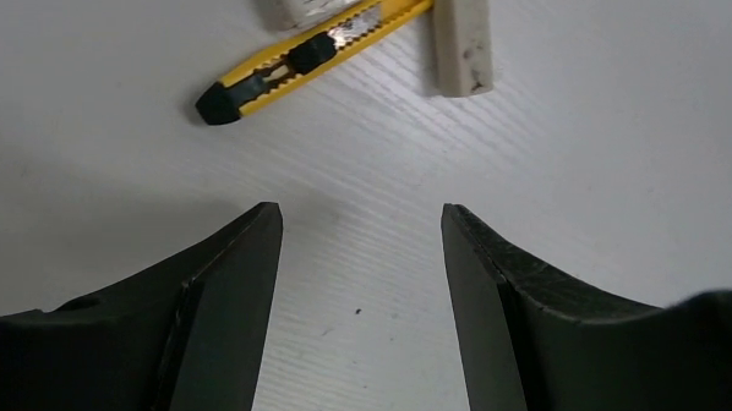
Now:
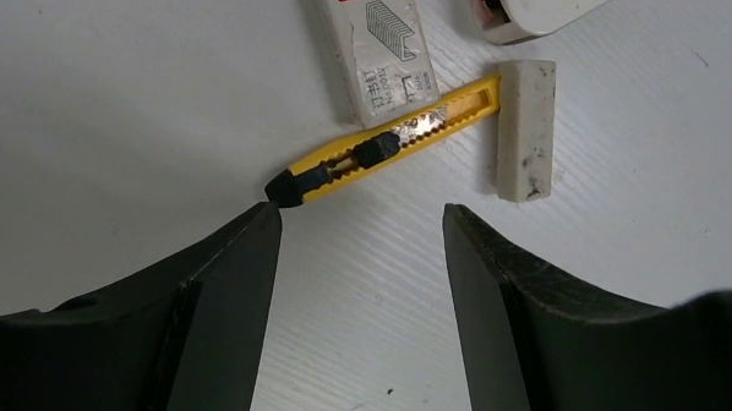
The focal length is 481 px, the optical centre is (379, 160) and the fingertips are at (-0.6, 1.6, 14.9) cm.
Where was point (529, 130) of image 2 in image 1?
[466, 20]
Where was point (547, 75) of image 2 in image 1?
out of view
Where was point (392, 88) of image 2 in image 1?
out of view
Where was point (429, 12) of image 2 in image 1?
out of view
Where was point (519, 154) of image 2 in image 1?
[459, 47]
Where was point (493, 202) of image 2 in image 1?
[439, 104]
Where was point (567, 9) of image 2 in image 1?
out of view
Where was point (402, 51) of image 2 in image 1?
out of view
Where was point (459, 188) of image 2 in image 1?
[403, 93]
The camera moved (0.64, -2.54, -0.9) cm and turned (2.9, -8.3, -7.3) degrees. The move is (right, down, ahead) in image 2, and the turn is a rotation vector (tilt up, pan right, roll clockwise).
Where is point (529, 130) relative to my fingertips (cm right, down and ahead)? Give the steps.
Same point in image 1: (466, 20)
Lens distortion: small
With the camera's turn undone = (466, 20) rotated by (-2.9, 8.3, 7.3) degrees = (555, 58)
Parallax in y = 58 - 130 = -72 px
Pixels from centre = 58 - 160 = -102 px
Depth = (focal length · move down - pixels from centre · move ahead) / parallax = (481 · (-2.54) - (-102) · (-0.9)) / (-72) = (-1221.74 - 91.8) / (-72) = -1313.54 / (-72) = 18.2 cm
Right of the camera = (x - centre x) · depth / focal length = (529 - 379) · 18.2 / 481 = 5.7 cm
Down from the camera = (y - centre y) · depth / focal length = (130 - 160) · 18.2 / 481 = -1.1 cm
Offset = (right, down, depth) - fingertips = (5.7, -1.1, 18.2) - (-0.6, 1.6, 14.9) = (6.3, -2.7, 3.3) cm
If I closed now, would that point be between the fingertips? no
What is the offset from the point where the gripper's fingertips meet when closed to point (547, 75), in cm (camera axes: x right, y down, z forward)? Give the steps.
Same point in image 1: out of view, so can't triangulate
Estimated depth ≈ 18.1 cm
Right of the camera = (x - centre x) · depth / focal length = (547 - 379) · 18.1 / 481 = 6.3 cm
Down from the camera = (y - centre y) · depth / focal length = (75 - 160) · 18.1 / 481 = -3.2 cm
Offset = (right, down, depth) - fingertips = (6.3, -3.2, 18.1) - (-0.6, 1.6, 14.9) = (6.9, -4.8, 3.2) cm
If I closed now, would that point be between the fingertips? no
